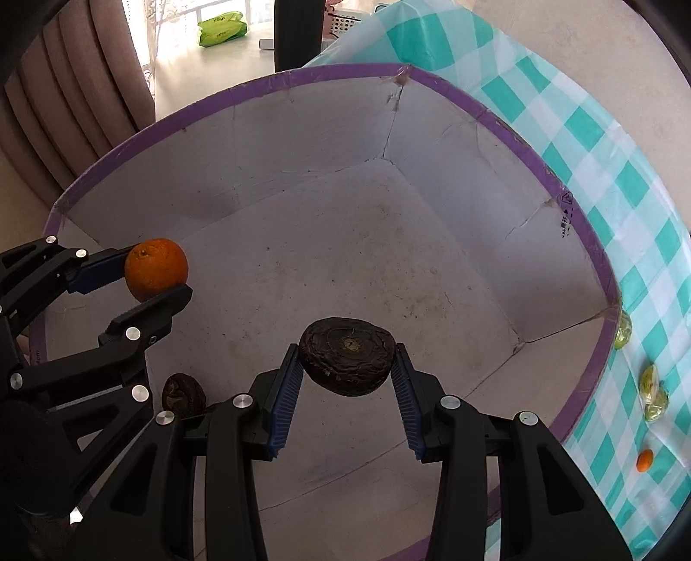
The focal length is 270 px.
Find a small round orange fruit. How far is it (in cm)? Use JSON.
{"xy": [156, 263], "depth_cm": 10.8}
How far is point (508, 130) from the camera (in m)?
0.140
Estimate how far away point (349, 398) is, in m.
0.180
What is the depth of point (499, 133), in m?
0.147
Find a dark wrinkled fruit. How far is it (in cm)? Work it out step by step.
Position in the image: (346, 355)
Edge pixels: (299, 352), (392, 362)
Apparent size = sqrt((392 - 299)^2 + (362 - 352)^2) = 94 px
Real size ≈ 3.9 cm
Distance = focal length * real size / apparent size = 270 * 3.9 / 94 = 11.2 cm
